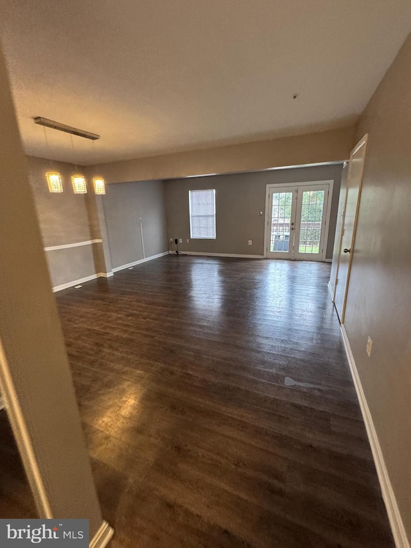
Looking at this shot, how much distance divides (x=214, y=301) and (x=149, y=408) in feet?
7.34

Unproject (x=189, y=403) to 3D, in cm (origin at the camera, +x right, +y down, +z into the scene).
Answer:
(-13, 106, 192)

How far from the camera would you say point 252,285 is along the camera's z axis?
4.64m

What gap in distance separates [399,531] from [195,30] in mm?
2767

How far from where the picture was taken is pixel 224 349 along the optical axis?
2621mm

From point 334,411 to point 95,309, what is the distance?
3.53 metres

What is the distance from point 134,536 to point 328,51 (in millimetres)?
3037

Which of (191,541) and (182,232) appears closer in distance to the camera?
(191,541)

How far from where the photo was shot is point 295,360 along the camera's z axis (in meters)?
2.38

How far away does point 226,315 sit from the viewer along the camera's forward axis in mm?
3432

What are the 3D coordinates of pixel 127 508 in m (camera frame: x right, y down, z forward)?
(-0.42, 1.25, 1.24)

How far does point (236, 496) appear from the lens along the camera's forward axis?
1.27 metres

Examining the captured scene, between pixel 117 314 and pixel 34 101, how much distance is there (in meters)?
2.67

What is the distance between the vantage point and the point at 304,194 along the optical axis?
6109 millimetres

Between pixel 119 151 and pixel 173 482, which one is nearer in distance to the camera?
pixel 173 482

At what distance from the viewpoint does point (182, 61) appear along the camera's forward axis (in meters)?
1.62

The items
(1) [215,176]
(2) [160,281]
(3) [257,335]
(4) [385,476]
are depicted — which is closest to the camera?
(4) [385,476]

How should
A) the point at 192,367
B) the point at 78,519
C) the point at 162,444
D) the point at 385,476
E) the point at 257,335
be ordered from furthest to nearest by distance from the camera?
the point at 257,335 > the point at 192,367 > the point at 162,444 > the point at 385,476 > the point at 78,519

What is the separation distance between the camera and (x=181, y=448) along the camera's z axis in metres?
1.55

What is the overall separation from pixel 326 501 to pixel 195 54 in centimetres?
278

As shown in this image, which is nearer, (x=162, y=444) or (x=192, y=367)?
(x=162, y=444)

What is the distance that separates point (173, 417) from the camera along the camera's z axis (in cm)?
178

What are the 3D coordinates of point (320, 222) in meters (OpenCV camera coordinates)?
(3.04, -1.35, 6.12)
